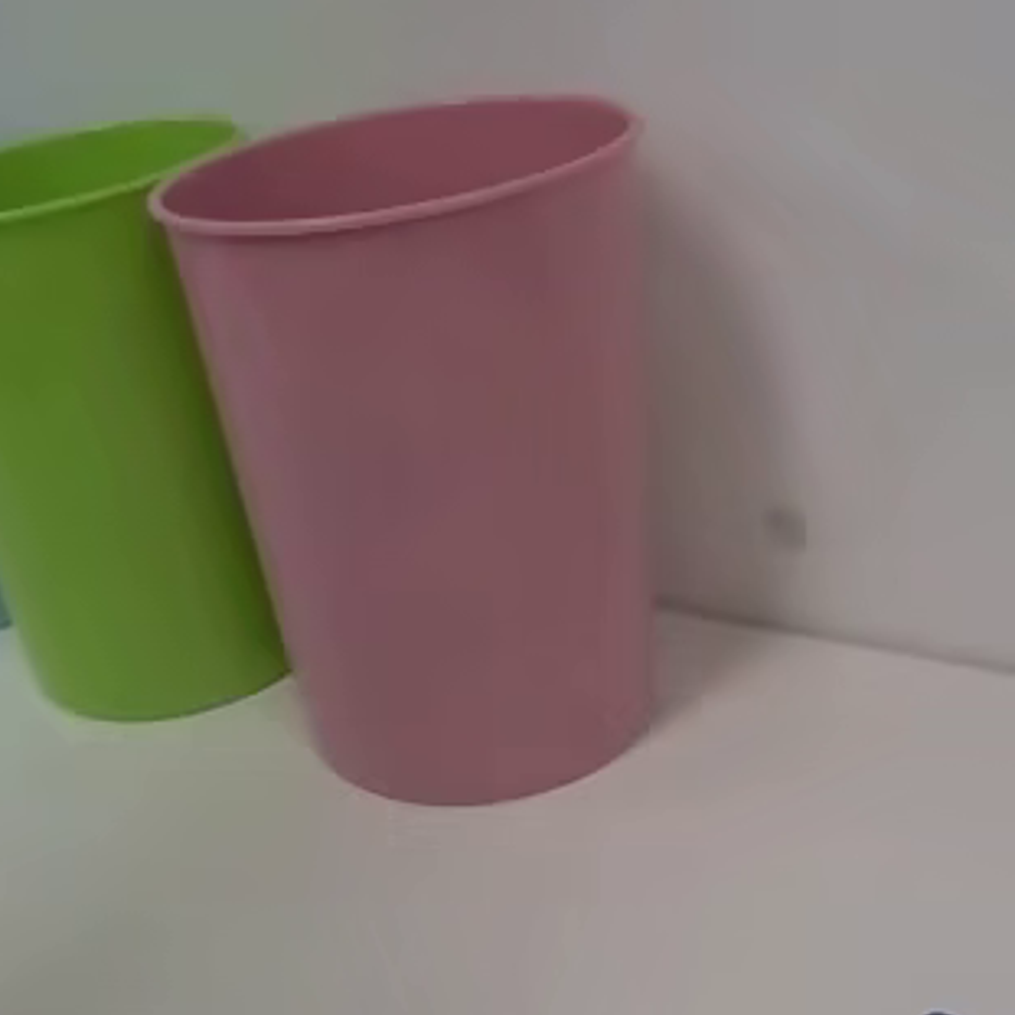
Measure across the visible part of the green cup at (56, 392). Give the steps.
Actual size ≈ 26.0 cm
Endpoints: (35, 140), (85, 715)
Size in pixels = √((85 - 35)² + (715 - 140)²) = 577 px
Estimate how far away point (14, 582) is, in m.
0.55
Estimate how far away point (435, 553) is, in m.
0.43
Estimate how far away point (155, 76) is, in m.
0.57
